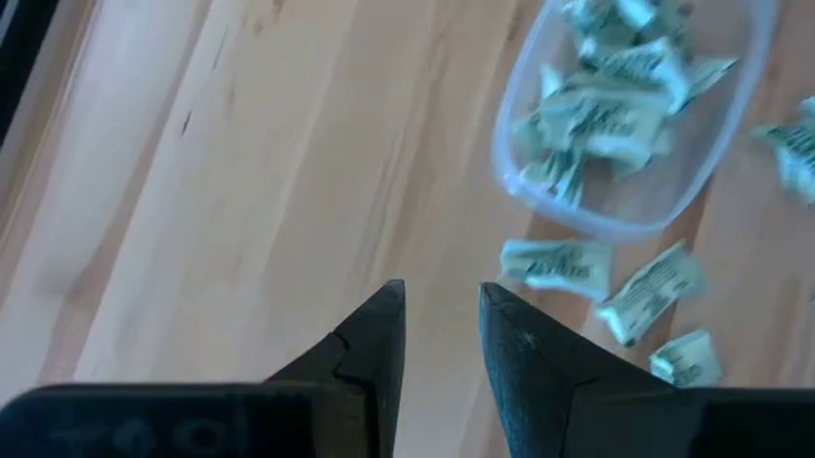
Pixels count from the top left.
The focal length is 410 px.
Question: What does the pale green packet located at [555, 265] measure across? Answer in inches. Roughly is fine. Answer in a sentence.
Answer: To fit around the pale green packet located at [555, 265], the fingers should spread 1in.

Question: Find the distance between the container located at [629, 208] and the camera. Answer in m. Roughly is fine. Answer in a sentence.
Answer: Looking through the camera, the container located at [629, 208] is about 0.23m away.

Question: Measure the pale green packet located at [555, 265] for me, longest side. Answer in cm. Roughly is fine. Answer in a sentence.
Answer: In the real world, the longest dimension of the pale green packet located at [555, 265] is about 6cm.

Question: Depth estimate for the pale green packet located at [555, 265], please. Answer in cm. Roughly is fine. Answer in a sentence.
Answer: Relative to the camera, the pale green packet located at [555, 265] sits at a depth of 22cm.

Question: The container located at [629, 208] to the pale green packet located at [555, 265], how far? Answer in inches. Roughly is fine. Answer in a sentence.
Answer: Between the container located at [629, 208] and the pale green packet located at [555, 265], the distance is 2in.

